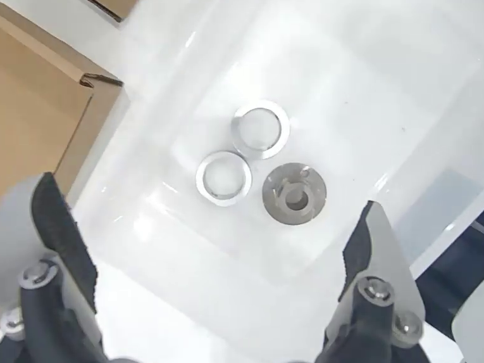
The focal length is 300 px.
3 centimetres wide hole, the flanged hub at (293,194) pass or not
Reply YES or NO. NO
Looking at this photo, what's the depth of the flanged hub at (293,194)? about 25.9 centimetres
